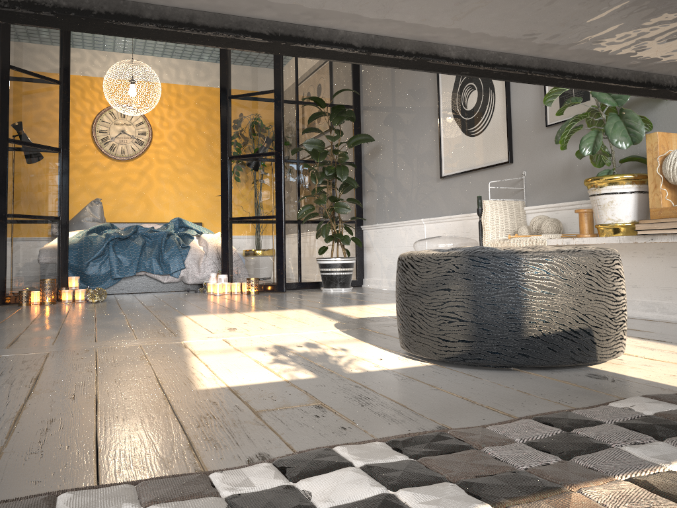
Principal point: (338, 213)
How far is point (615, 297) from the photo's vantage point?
66.8 inches

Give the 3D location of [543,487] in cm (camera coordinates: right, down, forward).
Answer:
(27, 37, 79)

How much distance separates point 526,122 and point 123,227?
17.8ft

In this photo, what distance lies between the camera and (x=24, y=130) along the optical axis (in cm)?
444

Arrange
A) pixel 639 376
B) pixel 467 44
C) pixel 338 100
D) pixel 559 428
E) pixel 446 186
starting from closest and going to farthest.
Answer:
pixel 467 44 < pixel 559 428 < pixel 639 376 < pixel 446 186 < pixel 338 100

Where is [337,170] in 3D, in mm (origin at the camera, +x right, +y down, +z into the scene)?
(-8, -374, 5013)

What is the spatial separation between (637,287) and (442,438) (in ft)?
7.42

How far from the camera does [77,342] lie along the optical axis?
7.80ft

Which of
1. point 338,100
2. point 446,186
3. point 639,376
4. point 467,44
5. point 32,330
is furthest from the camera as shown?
point 338,100

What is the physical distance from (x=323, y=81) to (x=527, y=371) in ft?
14.8

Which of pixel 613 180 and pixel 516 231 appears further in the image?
pixel 516 231

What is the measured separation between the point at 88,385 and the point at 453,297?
104cm

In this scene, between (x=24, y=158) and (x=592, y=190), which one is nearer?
(x=592, y=190)

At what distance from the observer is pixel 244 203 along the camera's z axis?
17.1 feet

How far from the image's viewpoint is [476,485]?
0.80 m

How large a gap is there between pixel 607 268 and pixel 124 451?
135 centimetres

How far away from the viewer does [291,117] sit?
18.3 ft

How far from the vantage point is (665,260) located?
2725mm

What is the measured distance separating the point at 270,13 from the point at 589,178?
2717 mm

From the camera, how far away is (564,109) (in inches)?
114

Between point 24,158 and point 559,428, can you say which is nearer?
point 559,428

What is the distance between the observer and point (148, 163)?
7.61m

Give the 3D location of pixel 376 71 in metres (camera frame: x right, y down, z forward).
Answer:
(0.36, -1.35, 5.54)
